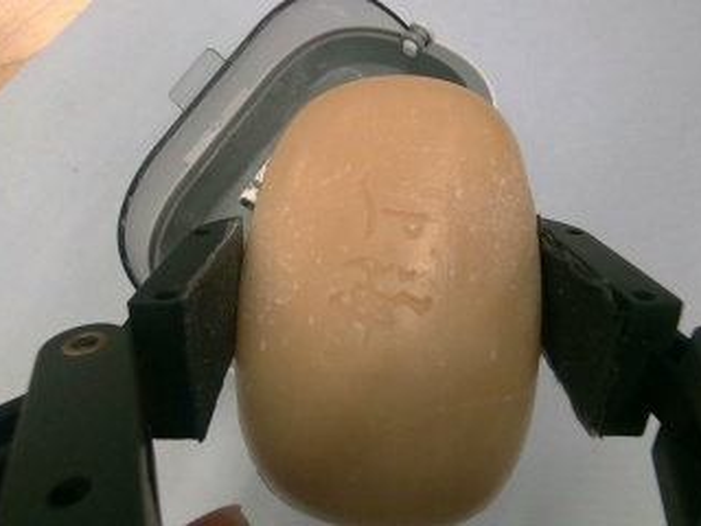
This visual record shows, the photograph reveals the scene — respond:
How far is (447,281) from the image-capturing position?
0.080m

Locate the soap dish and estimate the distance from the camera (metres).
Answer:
(217, 141), 0.165 metres

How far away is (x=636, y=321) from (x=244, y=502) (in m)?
0.156

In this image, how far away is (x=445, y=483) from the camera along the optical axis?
3.12 inches

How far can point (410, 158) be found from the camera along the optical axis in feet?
0.285

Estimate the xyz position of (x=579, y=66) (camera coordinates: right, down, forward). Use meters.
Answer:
(0.101, -0.087, 0.209)

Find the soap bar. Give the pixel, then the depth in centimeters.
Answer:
[386, 296], 7.9 centimeters

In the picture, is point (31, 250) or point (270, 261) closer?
point (270, 261)

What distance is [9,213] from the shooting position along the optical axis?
0.200 meters

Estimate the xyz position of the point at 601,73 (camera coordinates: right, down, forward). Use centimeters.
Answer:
(11.1, -8.4, 20.8)

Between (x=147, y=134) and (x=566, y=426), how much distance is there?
20.9 cm

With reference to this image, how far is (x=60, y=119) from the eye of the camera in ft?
0.685

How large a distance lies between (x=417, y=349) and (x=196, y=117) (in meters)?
0.115

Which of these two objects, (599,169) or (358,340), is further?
(599,169)

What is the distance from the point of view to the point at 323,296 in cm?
8.1

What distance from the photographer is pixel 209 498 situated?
17.7 centimetres

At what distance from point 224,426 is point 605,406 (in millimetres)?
145

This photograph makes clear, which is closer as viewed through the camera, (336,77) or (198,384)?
(198,384)

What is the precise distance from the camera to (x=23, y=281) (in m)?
0.194
